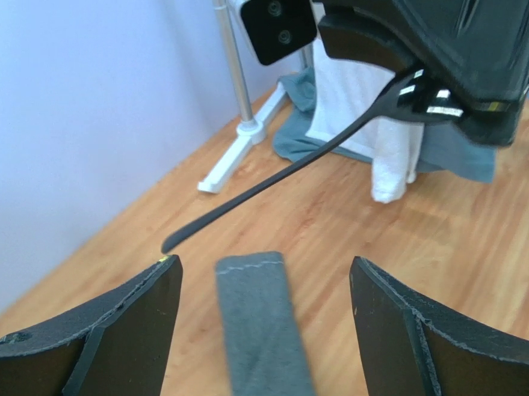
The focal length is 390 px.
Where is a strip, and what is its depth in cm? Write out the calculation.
Pixel: (266, 343)
Endpoints: (225, 349), (302, 341)
Apparent size = √((302 − 225)² + (349 − 341)²) = 77 px
Actual size ≈ 8.8 cm
Distance = focal length × actual size / apparent size = 390 × 8.8 / 77 = 44.6 cm
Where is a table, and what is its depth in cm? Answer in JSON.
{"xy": [310, 216], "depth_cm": 59.8}
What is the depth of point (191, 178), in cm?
74.1
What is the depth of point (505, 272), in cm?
45.6
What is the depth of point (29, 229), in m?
0.600
